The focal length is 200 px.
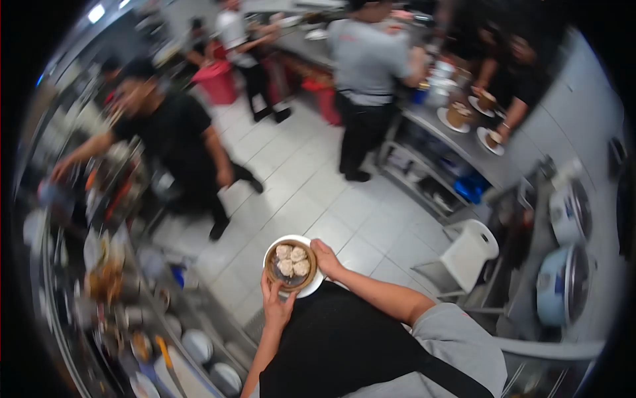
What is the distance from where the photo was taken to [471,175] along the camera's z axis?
97.1cm

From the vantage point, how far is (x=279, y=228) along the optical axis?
1605mm

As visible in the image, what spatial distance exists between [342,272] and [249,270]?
1098 mm

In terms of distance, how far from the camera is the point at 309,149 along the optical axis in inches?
70.31

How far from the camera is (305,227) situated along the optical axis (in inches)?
61.72

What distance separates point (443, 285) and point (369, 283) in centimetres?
118.8

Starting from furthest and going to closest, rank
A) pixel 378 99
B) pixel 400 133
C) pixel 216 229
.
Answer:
pixel 216 229 > pixel 400 133 > pixel 378 99

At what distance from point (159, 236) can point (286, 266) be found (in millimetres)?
1573

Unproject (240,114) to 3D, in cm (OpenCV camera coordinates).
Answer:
(-81.3, -94.4, 174.0)

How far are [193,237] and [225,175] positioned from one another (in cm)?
80.6

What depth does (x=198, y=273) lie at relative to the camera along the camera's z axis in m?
1.291

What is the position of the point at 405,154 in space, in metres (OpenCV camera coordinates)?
(0.598, -0.394, 1.337)

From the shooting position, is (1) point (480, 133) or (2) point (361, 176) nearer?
(1) point (480, 133)

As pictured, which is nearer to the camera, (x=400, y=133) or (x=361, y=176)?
(x=400, y=133)

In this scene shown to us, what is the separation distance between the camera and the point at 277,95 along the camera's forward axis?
1.729m

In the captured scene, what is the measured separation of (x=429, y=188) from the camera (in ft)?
4.598

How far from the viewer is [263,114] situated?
182.2 centimetres

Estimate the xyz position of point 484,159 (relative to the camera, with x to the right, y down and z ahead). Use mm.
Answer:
(891, -277, 824)

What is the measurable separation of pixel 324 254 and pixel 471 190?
3.355 ft

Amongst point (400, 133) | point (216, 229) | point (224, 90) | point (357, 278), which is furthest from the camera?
point (224, 90)

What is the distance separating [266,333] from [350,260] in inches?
45.37

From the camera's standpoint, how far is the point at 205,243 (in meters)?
1.433

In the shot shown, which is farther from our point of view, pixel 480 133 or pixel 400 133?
pixel 400 133
